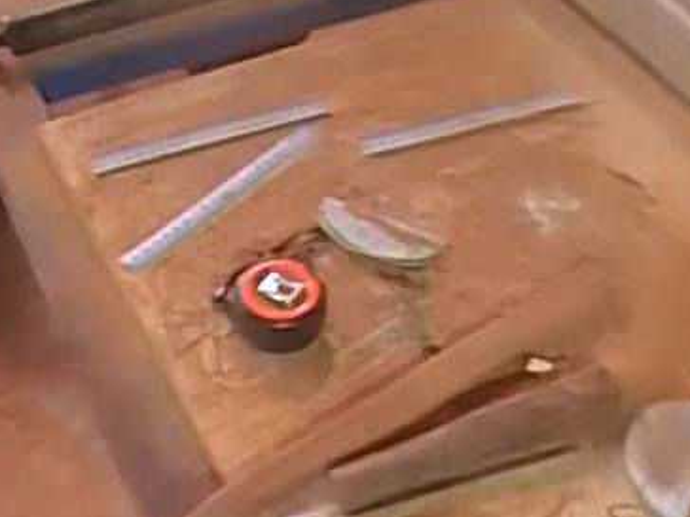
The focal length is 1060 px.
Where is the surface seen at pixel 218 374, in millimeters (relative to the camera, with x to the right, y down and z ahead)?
(-81, 74, 676)

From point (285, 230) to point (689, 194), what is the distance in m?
0.30

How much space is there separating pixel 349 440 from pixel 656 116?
39.5cm

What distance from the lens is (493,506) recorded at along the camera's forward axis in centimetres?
63.7

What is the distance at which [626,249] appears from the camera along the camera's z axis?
0.78m

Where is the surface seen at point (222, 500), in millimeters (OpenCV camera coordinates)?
(-72, 142, 622)

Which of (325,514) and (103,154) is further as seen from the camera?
(103,154)

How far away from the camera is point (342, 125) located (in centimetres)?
84.5

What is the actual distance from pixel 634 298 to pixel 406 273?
0.503 feet

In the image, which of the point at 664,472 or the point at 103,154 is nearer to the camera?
the point at 664,472

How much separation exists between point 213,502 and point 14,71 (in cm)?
46.0

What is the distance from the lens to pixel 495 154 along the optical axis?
2.729 ft

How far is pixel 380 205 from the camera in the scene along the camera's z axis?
0.79m

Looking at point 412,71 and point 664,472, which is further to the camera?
point 412,71

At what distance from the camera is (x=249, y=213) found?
0.78 m

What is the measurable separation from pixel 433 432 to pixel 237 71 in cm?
37.5

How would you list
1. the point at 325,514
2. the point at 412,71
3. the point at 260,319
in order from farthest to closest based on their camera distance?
the point at 412,71 → the point at 260,319 → the point at 325,514

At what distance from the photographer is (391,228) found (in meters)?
0.77

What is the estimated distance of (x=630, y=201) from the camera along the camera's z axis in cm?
81.3

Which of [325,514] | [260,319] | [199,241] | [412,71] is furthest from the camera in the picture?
[412,71]

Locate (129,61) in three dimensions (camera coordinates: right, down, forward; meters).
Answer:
(-0.192, -0.176, 0.921)

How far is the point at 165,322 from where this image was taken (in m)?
0.71

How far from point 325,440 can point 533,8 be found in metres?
0.48
